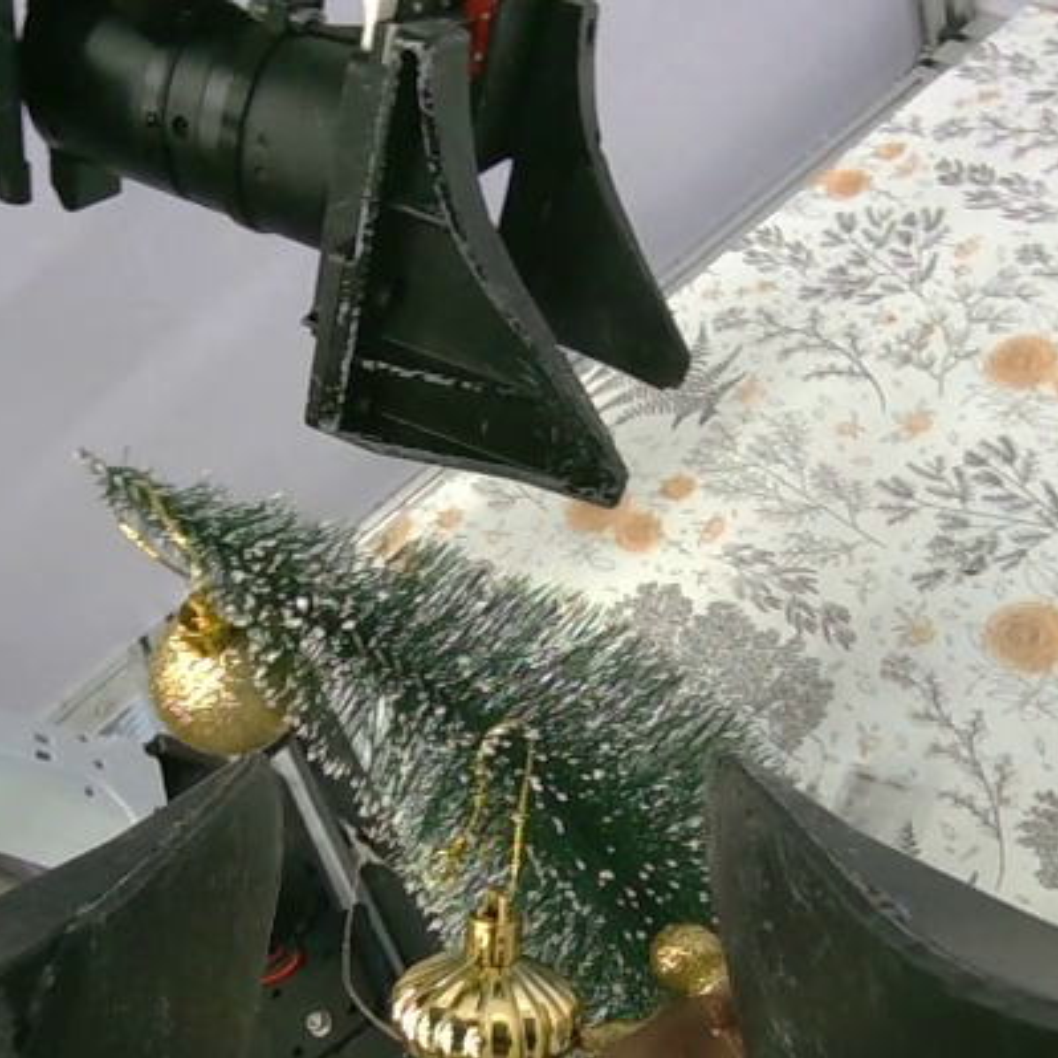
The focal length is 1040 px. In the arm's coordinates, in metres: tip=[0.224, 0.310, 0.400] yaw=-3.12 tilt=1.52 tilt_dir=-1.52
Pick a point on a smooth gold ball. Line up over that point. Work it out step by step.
Smooth gold ball: pixel (690, 969)
Spot straight below the gripper: (676, 963)
Offset right in the picture ~ 0.003 m
Offset up in the picture ~ -0.002 m
Picture right, in the arm's axes = (cos(yaw), sin(yaw)) = (cos(-3.12), sin(-3.12)) = (-1.000, -0.022)
Picture up, in the arm's axes = (-sin(yaw), cos(yaw)) = (0.022, -1.000)
Move = offset right * picture right + offset up * picture up = 0.003 * (-1.000, -0.022) + (-0.002) * (0.022, -1.000) = (-0.003, 0.002) m
Target = tip + move = (0.224, 0.310) + (-0.003, 0.002) = (0.221, 0.312) m
Length of the move = sqrt((-0.003)**2 + 0.002**2) = 0.004 m
Lined up to begin with (within 0.02 m)? 0.004 < 0.02, so yes
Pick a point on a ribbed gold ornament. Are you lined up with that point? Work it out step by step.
Ribbed gold ornament: pixel (483, 1014)
Spot straight below the gripper: (676, 963)
Offset right in the picture ~ -0.035 m
Offset up in the picture ~ -0.009 m
Picture right, in the arm's axes = (cos(yaw), sin(yaw)) = (cos(-3.12), sin(-3.12)) = (-1.000, -0.022)
Picture up, in the arm's axes = (-sin(yaw), cos(yaw)) = (0.022, -1.000)
Move = offset right * picture right + offset up * picture up = -0.035 * (-1.000, -0.022) + (-0.009) * (0.022, -1.000) = (0.035, 0.010) m
Target = tip + move = (0.224, 0.310) + (0.035, 0.010) = (0.259, 0.320) m
Length of the move = sqrt(0.035**2 + 0.010**2) = 0.036 m
Lined up (within 0.02 m)? 0.036 >= 0.02, so no
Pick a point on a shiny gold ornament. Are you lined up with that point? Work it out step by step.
Shiny gold ornament: pixel (208, 701)
Spot straight below the gripper: (676, 963)
Offset right in the picture ~ -0.090 m
Offset up in the picture ~ 0.060 m
Picture right, in the arm's axes = (cos(yaw), sin(yaw)) = (cos(-3.12), sin(-3.12)) = (-1.000, -0.022)
Picture up, in the arm's axes = (-sin(yaw), cos(yaw)) = (0.022, -1.000)
Move = offset right * picture right + offset up * picture up = -0.090 * (-1.000, -0.022) + 0.060 * (0.022, -1.000) = (0.091, -0.058) m
Target = tip + move = (0.224, 0.310) + (0.091, -0.058) = (0.315, 0.252) m
Length of the move = sqrt(0.091**2 + (-0.058)**2) = 0.108 m
Lined up (within 0.02 m)? 0.108 >= 0.02, so no
